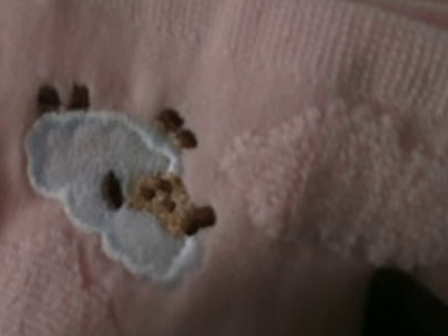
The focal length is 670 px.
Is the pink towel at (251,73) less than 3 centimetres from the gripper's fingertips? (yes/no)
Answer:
No.
